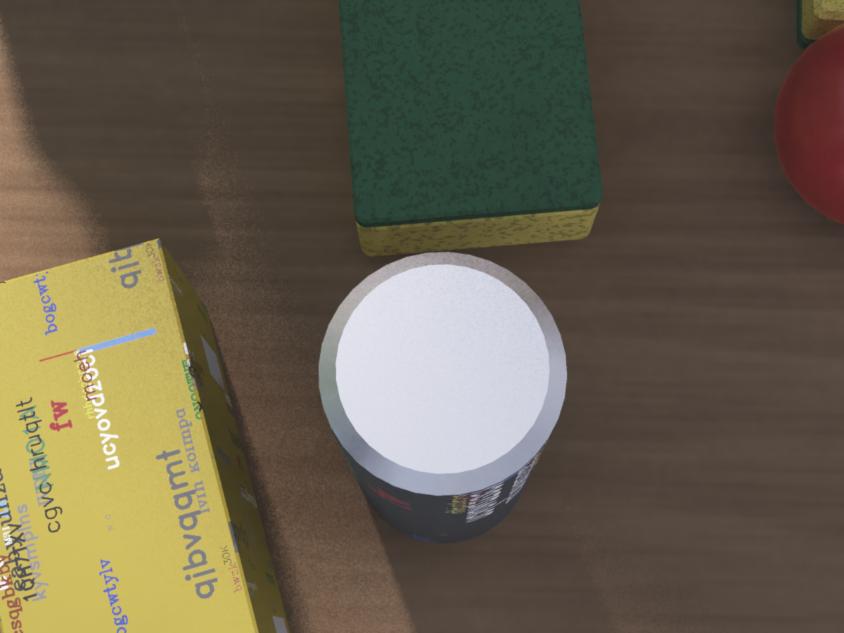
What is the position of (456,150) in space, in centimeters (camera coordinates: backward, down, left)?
(-39.9, -4.9, -1.0)

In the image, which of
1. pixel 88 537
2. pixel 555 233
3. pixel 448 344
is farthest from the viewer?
pixel 555 233

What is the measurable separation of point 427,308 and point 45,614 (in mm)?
128

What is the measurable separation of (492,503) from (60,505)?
0.108 meters

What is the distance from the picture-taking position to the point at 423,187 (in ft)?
1.300

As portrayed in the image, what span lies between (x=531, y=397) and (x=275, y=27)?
215 mm

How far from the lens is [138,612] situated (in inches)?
13.03

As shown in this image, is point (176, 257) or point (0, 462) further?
point (176, 257)

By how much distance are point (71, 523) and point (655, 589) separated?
0.173m

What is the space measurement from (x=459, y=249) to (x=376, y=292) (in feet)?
0.474

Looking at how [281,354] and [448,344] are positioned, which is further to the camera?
[281,354]

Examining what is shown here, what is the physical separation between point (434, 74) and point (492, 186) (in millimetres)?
39

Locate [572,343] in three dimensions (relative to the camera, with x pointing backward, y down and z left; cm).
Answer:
(-42.2, 0.8, -4.7)

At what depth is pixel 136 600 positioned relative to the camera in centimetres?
33.2

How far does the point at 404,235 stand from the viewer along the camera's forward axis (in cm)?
40.9

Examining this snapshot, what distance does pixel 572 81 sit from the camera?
40.4 cm

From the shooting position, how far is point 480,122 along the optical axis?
401mm

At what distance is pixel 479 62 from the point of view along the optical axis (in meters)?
0.406

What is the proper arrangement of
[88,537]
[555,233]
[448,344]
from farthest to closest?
[555,233], [88,537], [448,344]

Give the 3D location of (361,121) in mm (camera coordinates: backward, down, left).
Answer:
(-402, -58, 18)

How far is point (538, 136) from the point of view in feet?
1.311

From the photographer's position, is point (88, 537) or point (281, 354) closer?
point (88, 537)

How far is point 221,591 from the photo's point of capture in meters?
0.332
